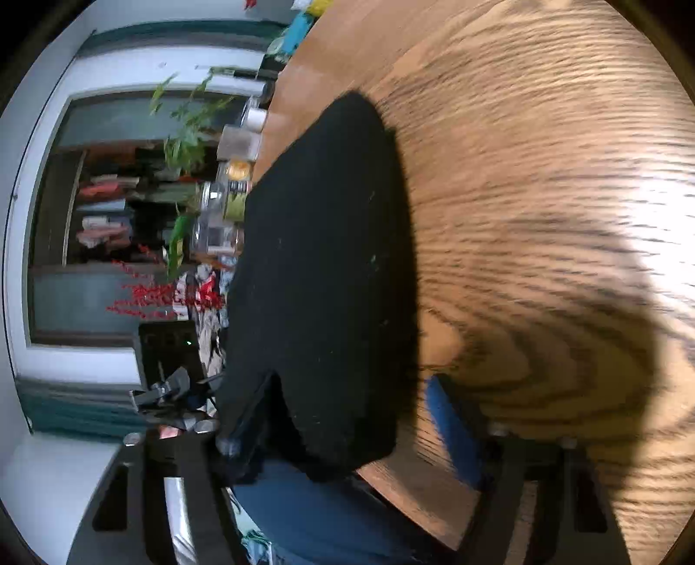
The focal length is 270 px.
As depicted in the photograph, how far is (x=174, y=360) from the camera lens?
236 millimetres

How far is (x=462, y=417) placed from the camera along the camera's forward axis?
3.01 inches

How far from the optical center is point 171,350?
9.24 inches

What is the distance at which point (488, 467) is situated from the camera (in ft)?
0.187

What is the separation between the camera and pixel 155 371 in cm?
21.1

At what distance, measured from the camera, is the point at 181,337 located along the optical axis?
0.250 meters

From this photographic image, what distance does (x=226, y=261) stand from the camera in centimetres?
62.7
